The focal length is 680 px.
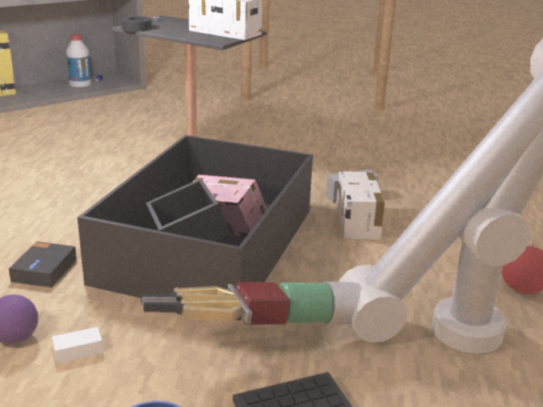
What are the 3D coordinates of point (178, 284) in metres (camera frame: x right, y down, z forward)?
(-0.136, 0.119, 1.001)

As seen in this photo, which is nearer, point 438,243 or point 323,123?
point 438,243

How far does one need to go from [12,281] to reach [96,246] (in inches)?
6.18

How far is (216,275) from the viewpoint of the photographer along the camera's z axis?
972 millimetres

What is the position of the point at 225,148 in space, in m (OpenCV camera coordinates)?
(-0.088, -0.105, 1.313)

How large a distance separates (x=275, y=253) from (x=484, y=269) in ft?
1.166

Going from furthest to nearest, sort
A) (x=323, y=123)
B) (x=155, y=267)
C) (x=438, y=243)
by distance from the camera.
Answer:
(x=323, y=123), (x=155, y=267), (x=438, y=243)

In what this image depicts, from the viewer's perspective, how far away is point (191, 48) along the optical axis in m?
1.379

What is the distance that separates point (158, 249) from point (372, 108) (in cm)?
108.5

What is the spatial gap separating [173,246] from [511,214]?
18.20 inches

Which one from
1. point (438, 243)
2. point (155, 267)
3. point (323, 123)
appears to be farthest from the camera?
point (323, 123)

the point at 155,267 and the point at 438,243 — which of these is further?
the point at 155,267

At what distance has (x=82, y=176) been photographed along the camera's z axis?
4.697 feet

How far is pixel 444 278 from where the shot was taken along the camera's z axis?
1117mm

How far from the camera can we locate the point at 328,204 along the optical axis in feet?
4.430

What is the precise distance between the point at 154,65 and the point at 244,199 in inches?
49.16

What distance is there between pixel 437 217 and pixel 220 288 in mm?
301

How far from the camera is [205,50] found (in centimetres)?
245.9

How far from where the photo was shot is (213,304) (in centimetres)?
86.4

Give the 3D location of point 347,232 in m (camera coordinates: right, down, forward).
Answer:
(0.137, 0.052, 1.219)

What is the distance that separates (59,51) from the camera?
6.462 ft

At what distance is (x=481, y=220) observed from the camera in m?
0.865
